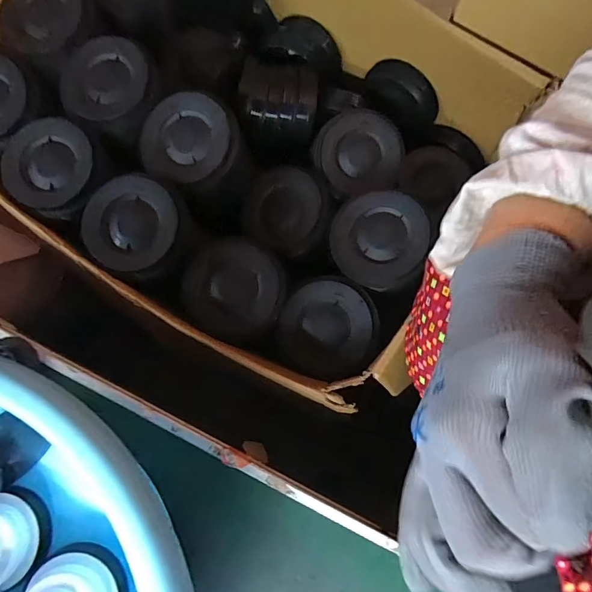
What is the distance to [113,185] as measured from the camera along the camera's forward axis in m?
0.467

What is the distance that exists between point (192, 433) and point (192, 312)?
150mm

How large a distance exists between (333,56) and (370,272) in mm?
386

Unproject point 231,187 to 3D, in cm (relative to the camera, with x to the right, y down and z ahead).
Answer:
(-7.8, -13.2, 49.9)

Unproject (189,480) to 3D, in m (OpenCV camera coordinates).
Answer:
(-0.092, 0.159, 0.353)

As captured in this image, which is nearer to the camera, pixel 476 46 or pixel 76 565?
pixel 76 565

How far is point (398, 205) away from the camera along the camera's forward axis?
48.4cm

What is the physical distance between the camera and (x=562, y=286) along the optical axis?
205 millimetres

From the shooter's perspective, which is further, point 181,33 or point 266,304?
point 181,33

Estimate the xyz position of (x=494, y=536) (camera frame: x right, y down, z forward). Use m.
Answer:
(0.082, 0.099, 0.169)

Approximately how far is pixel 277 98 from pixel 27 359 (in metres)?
0.471

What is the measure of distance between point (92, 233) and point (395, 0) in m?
0.464

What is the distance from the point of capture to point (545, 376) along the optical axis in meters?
0.156

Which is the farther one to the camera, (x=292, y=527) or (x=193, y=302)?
(x=193, y=302)

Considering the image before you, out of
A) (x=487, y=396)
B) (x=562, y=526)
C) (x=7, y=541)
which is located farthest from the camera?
(x=7, y=541)

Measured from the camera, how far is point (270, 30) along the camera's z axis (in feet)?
2.023

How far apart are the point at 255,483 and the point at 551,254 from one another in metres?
0.284

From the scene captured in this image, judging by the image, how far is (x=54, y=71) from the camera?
1.641ft

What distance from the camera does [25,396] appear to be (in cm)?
24.0

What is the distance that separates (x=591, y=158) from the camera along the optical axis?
214 millimetres

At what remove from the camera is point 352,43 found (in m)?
0.619

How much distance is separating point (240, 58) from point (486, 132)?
0.369 meters

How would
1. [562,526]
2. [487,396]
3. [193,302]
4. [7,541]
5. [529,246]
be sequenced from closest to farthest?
[562,526]
[487,396]
[529,246]
[7,541]
[193,302]
